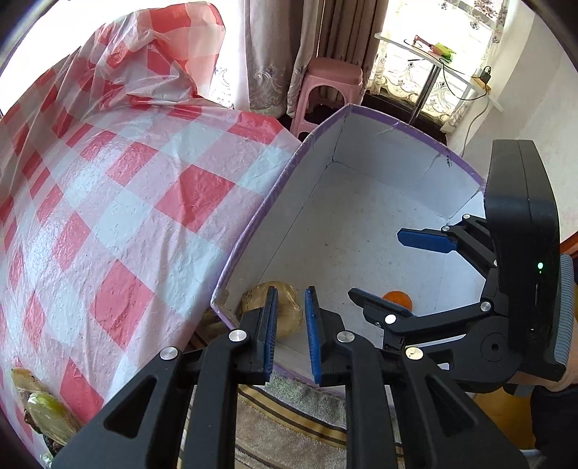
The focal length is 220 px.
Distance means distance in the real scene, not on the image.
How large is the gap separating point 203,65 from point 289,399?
427mm

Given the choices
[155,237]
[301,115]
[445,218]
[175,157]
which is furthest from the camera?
[301,115]

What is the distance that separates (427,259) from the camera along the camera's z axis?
29.0cm

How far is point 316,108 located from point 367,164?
4.093 feet

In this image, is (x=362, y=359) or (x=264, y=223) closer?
(x=362, y=359)

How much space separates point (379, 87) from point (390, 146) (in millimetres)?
1480

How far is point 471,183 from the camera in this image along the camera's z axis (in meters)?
0.245

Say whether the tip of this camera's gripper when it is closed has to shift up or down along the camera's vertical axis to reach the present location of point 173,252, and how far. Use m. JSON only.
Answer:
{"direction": "up", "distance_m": 0.025}

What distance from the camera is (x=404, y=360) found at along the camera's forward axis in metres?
0.062

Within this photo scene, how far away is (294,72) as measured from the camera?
821 millimetres

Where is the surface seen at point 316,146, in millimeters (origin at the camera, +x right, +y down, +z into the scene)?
(30, -107, 240)

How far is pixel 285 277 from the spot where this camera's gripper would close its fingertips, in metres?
0.135

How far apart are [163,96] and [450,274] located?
482 mm

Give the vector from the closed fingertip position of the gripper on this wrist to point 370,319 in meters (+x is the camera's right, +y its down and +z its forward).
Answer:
(0.056, 0.021, 0.009)

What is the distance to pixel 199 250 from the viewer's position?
158 mm

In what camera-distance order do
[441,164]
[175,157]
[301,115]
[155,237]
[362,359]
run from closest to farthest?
[362,359] < [155,237] < [175,157] < [441,164] < [301,115]

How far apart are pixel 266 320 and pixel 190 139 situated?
21.1 cm

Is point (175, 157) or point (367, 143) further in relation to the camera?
point (367, 143)

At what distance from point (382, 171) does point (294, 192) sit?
0.182 meters

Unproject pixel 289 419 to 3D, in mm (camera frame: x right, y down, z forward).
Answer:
(-1, 123, 116)

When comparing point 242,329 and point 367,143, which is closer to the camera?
point 242,329

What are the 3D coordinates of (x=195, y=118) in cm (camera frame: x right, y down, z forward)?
(-11.7, -14.9, 22.6)

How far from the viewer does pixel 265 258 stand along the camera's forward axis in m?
0.243

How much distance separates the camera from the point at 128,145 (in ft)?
0.672

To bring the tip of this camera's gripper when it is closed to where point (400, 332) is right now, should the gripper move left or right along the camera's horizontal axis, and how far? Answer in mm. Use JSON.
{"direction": "right", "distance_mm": 63}

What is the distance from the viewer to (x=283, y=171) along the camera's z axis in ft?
0.620

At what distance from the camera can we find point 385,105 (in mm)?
1362
